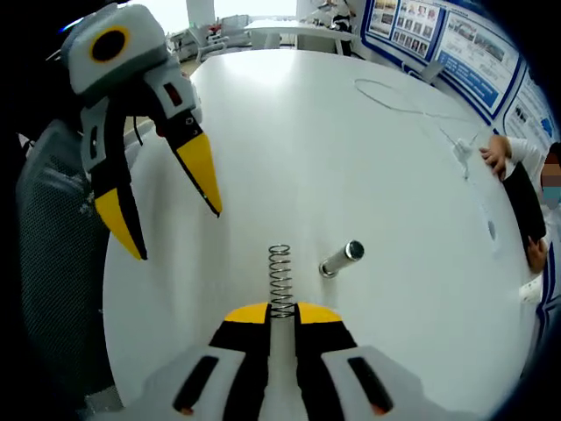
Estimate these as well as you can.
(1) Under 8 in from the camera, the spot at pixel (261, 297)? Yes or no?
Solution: yes
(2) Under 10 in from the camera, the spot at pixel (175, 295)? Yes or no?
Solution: yes
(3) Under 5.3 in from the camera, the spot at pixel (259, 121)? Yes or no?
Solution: no
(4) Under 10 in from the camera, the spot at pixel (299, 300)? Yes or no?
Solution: yes
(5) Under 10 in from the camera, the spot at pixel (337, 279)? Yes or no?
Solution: yes
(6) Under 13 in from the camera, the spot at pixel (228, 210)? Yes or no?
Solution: yes
